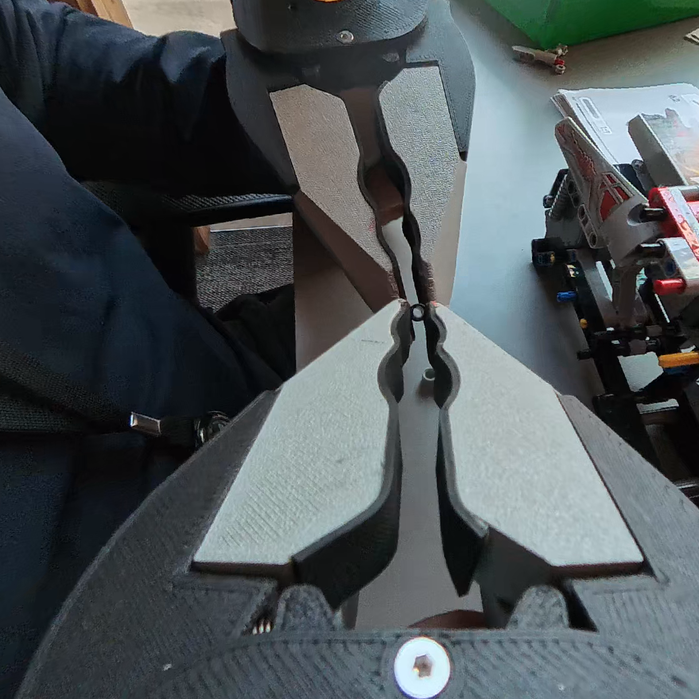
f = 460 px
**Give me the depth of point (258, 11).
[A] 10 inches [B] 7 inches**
B

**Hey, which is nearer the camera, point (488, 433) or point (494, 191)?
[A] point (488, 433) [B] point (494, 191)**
A

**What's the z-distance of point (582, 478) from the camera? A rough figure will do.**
3 inches

